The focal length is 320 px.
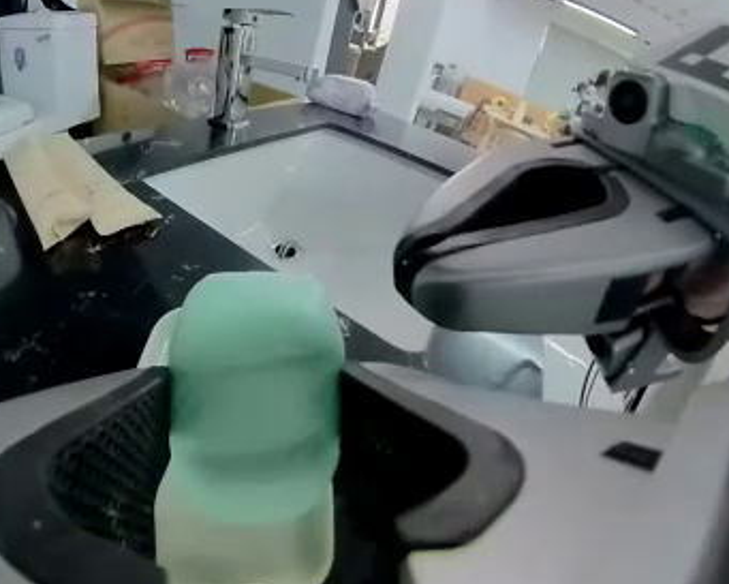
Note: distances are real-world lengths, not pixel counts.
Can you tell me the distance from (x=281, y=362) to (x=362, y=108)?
71.3cm

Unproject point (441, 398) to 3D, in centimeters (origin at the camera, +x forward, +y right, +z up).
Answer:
(7.9, 1.8, -2.4)

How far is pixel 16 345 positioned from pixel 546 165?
27.1 centimetres

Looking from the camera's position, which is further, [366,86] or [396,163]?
[366,86]

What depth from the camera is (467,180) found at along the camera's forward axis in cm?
14.0

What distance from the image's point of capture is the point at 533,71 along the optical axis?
5.235 m

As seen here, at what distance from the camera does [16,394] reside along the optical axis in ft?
0.319

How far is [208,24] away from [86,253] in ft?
4.421

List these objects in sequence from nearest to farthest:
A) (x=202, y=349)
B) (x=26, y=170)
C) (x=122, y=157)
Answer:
(x=202, y=349)
(x=26, y=170)
(x=122, y=157)

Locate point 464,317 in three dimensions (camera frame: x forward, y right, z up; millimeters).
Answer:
(109, 32, -8)

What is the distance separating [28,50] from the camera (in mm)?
387

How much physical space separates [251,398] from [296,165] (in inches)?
20.55

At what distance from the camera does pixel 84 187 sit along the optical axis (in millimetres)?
190

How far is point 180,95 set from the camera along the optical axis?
85.6cm

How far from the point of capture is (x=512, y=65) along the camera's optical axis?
522.0 cm

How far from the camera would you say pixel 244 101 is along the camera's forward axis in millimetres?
413

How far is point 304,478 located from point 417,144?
665 mm

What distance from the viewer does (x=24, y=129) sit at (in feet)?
1.443

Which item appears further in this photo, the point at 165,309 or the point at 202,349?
the point at 165,309

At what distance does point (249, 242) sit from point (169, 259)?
306 millimetres

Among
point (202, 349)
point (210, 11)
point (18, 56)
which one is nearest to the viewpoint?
point (202, 349)

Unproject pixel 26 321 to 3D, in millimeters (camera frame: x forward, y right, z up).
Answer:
(119, -179, -29)

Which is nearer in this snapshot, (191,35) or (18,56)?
(18,56)
